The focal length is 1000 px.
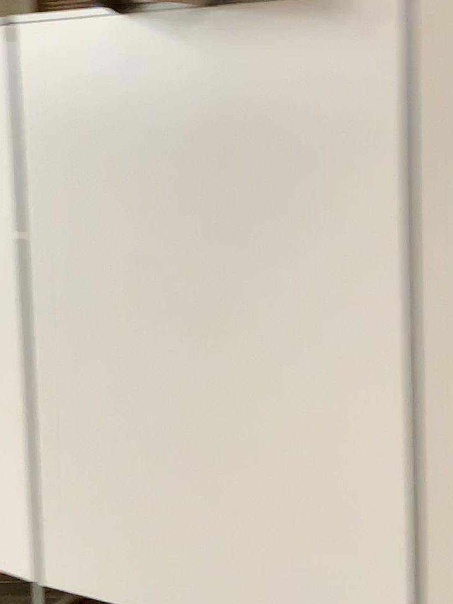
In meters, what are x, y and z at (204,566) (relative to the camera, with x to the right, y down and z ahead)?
(-0.07, 0.77, 3.01)

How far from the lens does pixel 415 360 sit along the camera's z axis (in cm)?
261

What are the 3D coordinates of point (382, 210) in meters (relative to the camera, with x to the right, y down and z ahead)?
(0.40, -0.24, 2.56)

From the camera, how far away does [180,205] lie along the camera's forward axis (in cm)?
281

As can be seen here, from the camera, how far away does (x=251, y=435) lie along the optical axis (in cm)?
286

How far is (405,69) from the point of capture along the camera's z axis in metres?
2.48

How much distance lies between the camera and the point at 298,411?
278 cm

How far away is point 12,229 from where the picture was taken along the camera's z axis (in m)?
3.09

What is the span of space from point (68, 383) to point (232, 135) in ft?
3.16

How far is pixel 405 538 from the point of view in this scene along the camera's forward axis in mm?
2710

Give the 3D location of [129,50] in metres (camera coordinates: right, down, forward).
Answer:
(-0.28, -0.72, 2.80)

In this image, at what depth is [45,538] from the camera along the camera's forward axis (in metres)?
3.28

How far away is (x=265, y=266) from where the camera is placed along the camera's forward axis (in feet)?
8.98
